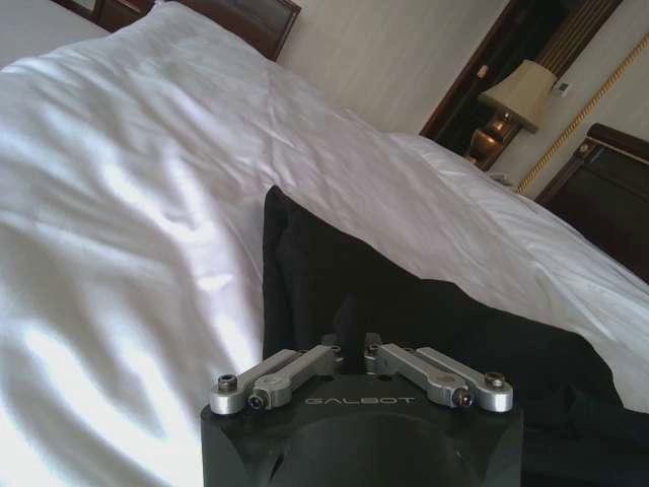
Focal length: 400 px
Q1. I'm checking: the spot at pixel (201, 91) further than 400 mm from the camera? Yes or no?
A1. Yes

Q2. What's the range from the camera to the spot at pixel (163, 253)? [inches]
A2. Close to 10.8 in.

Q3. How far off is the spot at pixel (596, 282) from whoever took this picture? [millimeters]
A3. About 946 mm from the camera.

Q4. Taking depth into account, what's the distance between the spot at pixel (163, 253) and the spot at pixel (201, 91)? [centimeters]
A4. Best guess: 42.0 cm.

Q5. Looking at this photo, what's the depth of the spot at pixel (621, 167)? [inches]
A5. 78.2 in or so.

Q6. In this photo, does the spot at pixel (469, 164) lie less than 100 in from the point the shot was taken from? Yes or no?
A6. Yes

